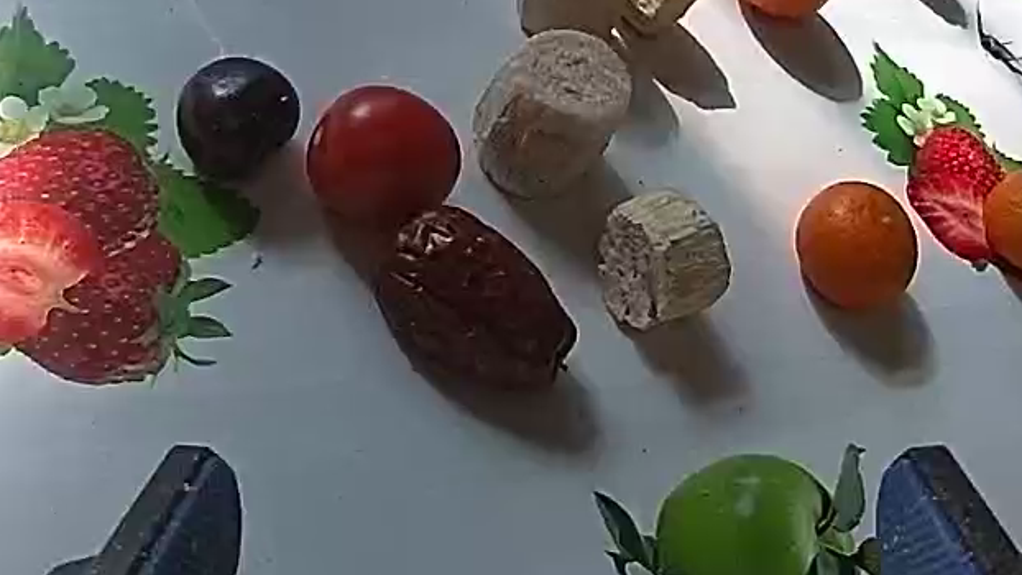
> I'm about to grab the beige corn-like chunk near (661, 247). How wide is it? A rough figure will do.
3 cm
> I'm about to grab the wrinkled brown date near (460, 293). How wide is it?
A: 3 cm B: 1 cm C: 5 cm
A: 3 cm
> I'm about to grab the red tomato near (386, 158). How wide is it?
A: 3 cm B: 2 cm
A: 3 cm
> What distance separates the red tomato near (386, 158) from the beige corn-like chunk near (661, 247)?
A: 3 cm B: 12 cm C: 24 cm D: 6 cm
D: 6 cm
